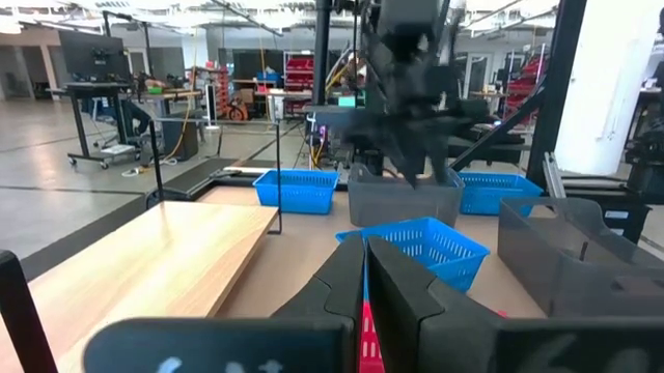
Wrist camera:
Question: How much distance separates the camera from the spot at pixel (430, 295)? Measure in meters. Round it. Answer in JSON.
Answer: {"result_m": 0.07}

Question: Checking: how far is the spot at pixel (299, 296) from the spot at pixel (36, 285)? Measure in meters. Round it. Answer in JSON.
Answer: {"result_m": 0.43}

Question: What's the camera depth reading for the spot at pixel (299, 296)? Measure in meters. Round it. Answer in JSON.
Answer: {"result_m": 0.07}

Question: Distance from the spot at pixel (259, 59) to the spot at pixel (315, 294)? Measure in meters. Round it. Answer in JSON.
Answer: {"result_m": 4.01}

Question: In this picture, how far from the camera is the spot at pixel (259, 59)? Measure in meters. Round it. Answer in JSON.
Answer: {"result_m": 3.70}

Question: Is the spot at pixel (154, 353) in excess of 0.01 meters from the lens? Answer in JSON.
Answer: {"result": true}

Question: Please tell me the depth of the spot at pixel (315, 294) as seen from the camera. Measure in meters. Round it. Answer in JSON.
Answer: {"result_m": 0.07}

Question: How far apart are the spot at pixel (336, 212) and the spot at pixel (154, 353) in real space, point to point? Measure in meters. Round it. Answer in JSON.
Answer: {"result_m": 0.57}

